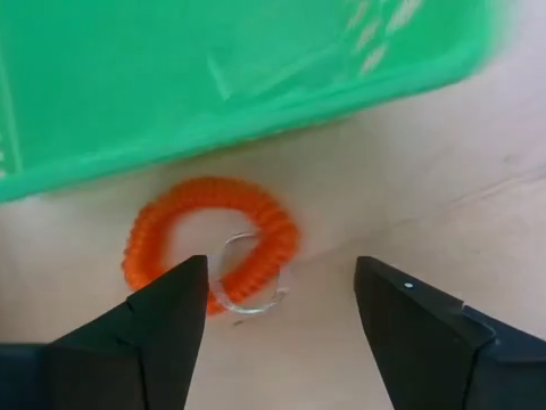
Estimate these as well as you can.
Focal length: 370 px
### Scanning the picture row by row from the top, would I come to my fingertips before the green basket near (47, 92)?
no

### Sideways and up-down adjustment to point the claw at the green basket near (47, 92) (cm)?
left: 8.4 centimeters / up: 4.9 centimeters

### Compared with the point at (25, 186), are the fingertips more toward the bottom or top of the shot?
bottom

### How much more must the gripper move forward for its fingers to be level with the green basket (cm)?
4.5 centimeters

